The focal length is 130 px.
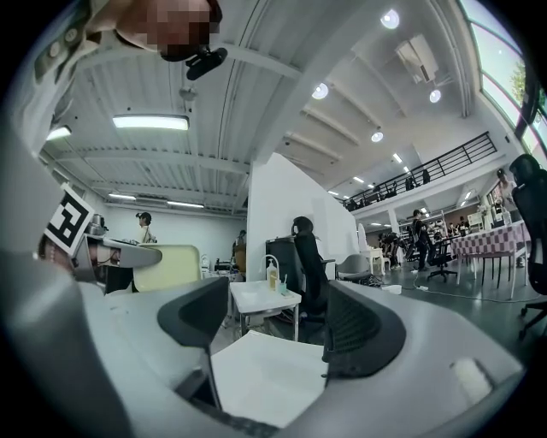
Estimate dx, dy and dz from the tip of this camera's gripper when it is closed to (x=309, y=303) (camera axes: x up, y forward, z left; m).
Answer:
(-0.671, 0.819, -0.285)

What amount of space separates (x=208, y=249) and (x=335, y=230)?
4158mm

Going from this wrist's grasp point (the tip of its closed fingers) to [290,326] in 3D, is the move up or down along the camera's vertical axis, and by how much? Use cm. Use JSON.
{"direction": "down", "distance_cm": 116.1}

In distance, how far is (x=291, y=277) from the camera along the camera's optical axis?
55.09 inches

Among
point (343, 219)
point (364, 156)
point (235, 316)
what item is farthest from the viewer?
point (364, 156)

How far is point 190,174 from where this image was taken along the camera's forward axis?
2703 mm

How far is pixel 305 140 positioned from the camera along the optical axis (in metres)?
5.695

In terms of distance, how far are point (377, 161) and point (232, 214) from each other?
7.129 metres

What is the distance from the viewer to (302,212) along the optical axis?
2.860m

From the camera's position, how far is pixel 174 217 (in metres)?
3.846

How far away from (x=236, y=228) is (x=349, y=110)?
6.750 metres

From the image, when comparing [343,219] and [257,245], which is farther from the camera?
[343,219]

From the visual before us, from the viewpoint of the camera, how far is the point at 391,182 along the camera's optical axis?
4.797 metres

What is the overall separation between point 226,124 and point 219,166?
2.931ft

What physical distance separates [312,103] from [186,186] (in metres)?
5.381

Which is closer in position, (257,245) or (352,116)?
(257,245)

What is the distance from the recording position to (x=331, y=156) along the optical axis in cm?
660.6

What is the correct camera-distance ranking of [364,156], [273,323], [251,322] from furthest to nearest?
[364,156] → [251,322] → [273,323]

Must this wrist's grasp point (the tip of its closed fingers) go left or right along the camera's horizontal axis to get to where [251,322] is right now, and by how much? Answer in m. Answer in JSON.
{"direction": "left", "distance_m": 0.315}

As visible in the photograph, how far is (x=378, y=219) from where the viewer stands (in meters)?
5.766

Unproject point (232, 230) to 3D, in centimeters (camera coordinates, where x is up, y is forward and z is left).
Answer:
(-57.4, 477.4, 169.1)

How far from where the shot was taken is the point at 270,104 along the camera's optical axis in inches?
52.95

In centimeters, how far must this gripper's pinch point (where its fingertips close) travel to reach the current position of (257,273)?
176.5

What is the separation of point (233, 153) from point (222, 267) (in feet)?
7.579

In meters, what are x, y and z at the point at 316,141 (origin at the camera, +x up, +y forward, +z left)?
(3.756, 5.857, -2.056)

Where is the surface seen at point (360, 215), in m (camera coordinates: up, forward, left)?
(0.022, 5.796, -4.220)

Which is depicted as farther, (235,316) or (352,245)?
(352,245)
